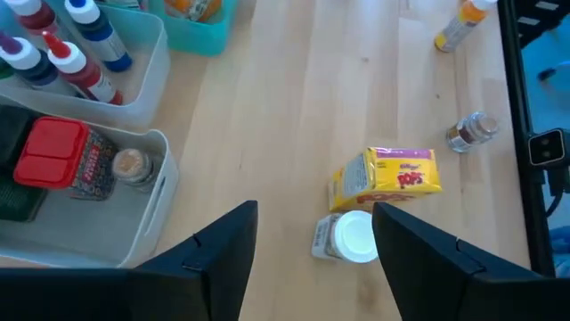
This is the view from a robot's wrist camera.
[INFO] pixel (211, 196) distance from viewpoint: 14 inches
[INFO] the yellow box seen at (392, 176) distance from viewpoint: 10 inches
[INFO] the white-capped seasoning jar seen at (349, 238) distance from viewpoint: 10 inches
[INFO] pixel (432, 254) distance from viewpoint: 3 inches
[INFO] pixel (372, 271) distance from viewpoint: 14 inches
